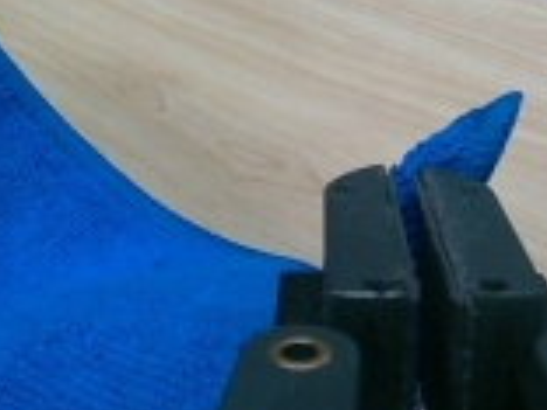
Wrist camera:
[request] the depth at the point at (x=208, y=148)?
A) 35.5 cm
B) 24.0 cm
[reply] A
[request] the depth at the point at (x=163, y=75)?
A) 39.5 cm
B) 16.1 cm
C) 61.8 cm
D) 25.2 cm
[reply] A
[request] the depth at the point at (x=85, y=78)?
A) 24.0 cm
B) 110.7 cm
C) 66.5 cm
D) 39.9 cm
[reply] D
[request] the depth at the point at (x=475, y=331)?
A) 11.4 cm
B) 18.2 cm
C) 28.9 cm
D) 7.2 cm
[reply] D
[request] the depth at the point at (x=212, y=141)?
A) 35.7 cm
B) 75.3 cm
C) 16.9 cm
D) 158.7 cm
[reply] A
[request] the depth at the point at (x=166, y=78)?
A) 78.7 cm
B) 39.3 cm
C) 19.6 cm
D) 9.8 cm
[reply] B
